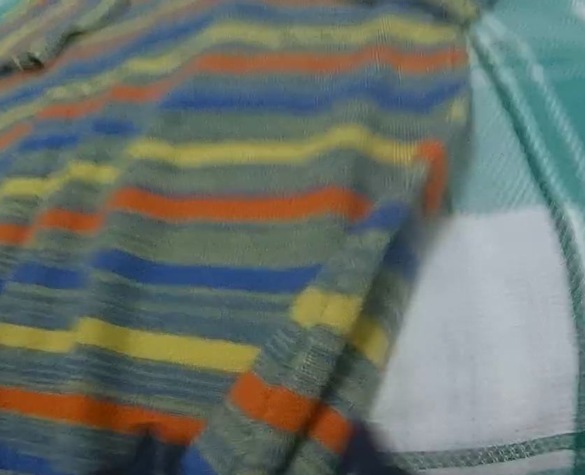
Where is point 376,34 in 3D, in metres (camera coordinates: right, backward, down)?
(0.046, -0.210, -0.109)

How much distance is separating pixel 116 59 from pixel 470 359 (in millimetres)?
259

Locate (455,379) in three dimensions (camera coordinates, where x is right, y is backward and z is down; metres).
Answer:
(0.051, -0.120, 0.041)

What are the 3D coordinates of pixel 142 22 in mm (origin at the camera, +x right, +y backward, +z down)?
(-101, -273, -160)

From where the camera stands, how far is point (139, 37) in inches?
10.24

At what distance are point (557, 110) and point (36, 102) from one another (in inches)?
11.95

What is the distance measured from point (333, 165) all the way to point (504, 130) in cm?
7.9

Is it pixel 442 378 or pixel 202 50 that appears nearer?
pixel 442 378

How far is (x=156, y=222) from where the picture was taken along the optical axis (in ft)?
0.514

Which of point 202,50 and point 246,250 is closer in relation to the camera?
point 246,250

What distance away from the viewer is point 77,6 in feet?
1.089

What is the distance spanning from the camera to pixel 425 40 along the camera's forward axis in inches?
7.95

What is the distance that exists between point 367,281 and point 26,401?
0.125 m

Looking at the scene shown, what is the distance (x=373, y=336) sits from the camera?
0.127m

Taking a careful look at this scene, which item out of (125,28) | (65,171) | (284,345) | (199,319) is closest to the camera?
(284,345)

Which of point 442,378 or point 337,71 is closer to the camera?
point 442,378

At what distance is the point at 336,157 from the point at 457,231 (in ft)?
0.171

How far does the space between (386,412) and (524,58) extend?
191 millimetres

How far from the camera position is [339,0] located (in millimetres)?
236

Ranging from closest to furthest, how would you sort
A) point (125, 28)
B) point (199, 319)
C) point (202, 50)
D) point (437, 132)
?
1. point (199, 319)
2. point (437, 132)
3. point (202, 50)
4. point (125, 28)

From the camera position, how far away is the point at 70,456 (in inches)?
4.30

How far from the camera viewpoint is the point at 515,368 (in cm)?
11.9

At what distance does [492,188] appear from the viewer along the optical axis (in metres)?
0.152
